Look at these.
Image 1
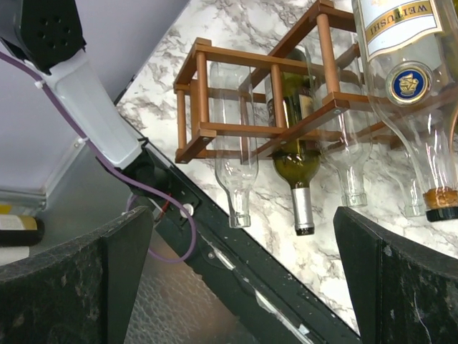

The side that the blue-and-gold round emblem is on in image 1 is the right.
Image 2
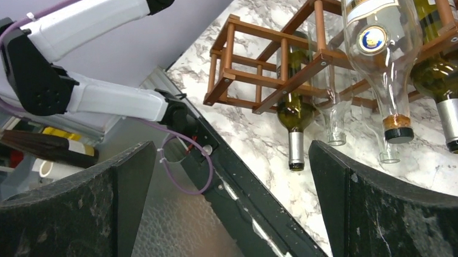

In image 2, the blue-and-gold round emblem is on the right.
